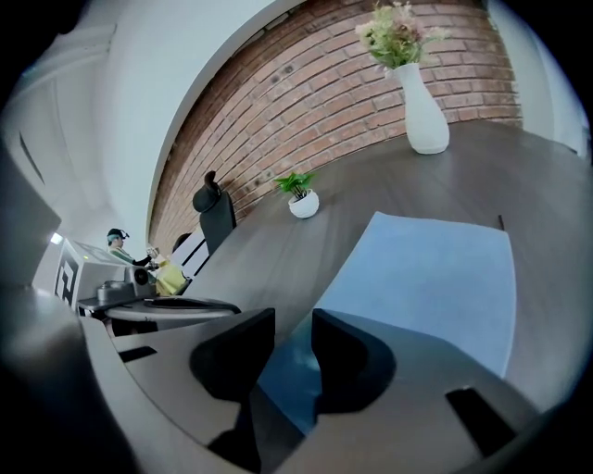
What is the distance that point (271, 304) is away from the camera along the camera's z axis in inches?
6.72

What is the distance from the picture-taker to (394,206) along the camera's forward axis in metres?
0.174

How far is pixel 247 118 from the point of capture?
533 millimetres

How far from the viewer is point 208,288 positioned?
1.022 ft

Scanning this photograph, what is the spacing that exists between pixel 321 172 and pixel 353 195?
317 millimetres

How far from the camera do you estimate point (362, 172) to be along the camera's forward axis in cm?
31.7

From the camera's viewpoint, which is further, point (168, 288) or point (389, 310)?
point (168, 288)

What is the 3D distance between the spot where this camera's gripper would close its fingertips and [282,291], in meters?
0.074

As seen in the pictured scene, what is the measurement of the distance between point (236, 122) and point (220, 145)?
172mm

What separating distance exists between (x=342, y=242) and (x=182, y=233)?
197.1cm

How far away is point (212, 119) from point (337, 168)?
72.1 cm

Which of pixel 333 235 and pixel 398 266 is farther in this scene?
pixel 333 235

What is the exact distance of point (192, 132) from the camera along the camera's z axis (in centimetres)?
62.0

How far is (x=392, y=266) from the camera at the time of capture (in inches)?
4.48

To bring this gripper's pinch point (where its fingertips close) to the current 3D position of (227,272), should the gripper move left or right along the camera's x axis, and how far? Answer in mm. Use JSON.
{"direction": "left", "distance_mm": 152}

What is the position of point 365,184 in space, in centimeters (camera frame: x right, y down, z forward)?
(15.0, -11.8, 26.4)

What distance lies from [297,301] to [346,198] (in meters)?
0.215

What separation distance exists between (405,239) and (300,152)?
0.631 meters

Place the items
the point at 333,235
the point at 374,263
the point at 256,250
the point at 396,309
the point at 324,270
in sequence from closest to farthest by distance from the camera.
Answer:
the point at 396,309
the point at 374,263
the point at 324,270
the point at 333,235
the point at 256,250

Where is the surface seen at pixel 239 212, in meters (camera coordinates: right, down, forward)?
(-0.396, -0.206, 0.970)

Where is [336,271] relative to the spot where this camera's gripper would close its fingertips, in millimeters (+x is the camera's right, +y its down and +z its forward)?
(56, -18, 47)

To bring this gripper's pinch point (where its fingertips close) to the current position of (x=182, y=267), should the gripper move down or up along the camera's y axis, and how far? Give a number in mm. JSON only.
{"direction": "down", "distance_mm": 145}

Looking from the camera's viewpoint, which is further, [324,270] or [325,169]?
[325,169]

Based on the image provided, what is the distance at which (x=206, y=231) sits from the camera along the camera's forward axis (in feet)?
2.872

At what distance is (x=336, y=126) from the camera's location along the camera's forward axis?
18.70 inches

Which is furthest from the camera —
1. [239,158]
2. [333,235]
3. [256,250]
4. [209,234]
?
[209,234]

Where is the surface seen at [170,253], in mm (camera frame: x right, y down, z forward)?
(-2440, 244, 2227)
